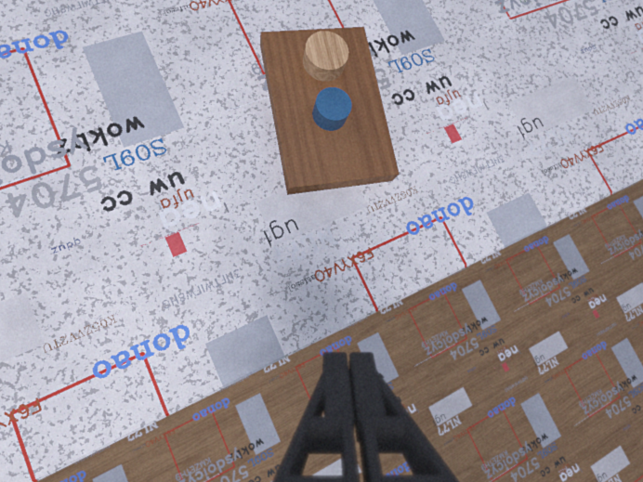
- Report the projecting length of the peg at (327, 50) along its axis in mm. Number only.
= 17
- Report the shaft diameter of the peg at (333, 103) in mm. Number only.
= 30
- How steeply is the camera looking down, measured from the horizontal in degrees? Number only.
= 74
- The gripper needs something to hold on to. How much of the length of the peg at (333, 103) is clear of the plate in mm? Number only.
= 19
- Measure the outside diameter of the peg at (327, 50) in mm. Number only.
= 37
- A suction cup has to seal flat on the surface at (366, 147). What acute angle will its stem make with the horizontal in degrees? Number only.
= 90
